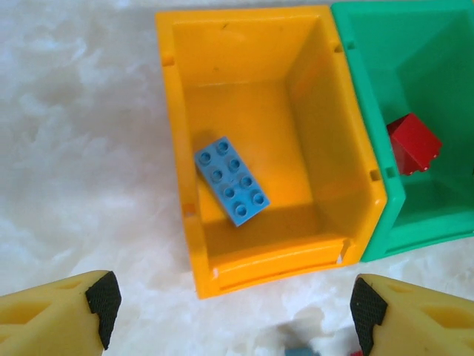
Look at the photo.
(1) how far left or right do the fingers have to go to be in line with the blue lego
(Unit: millimetres)
Solution: Just about 2 mm left.
(2) how far is the blue lego in front of gripper along the direction its pointing
(Unit: millimetres)
Solution: Approximately 128 mm.
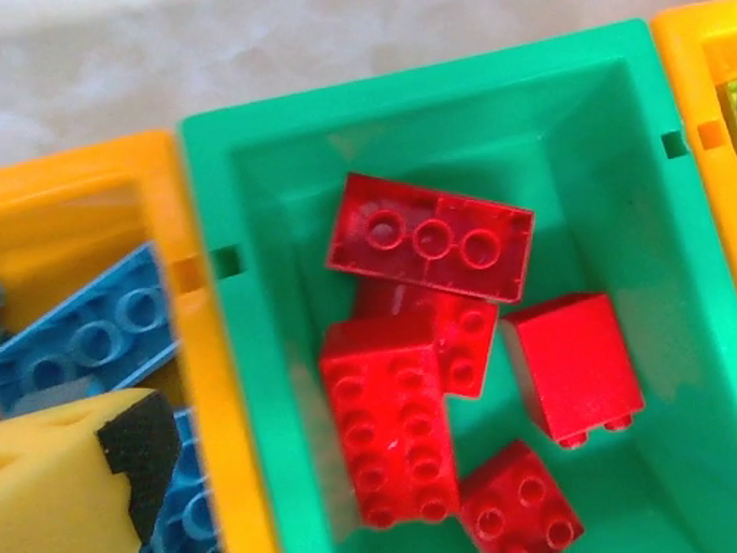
(3) how far left or right do the fingers have to go to be in line with the green bin @ column 271, row 339
(Unit: millimetres)
Solution: Just about 41 mm left.
(4) how far is the green bin @ column 271, row 339 in front of gripper along the direction its pointing
(Unit: millimetres)
Solution: Approximately 34 mm.
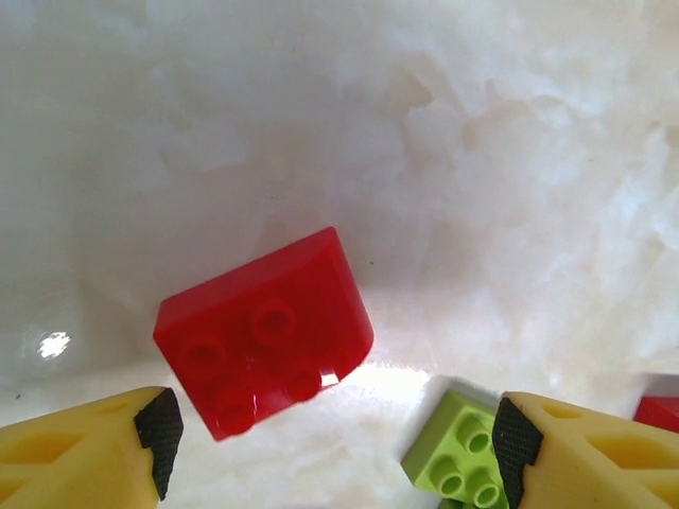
(5) how far left or right do the fingers have to go to be in line with the light green brick @ column 458, row 468
(Unit: millimetres)
Solution: Just about 40 mm right.
(6) how far is the light green brick @ column 458, row 468 in front of gripper along the direction its pointing
(Unit: millimetres)
Solution: Approximately 21 mm.
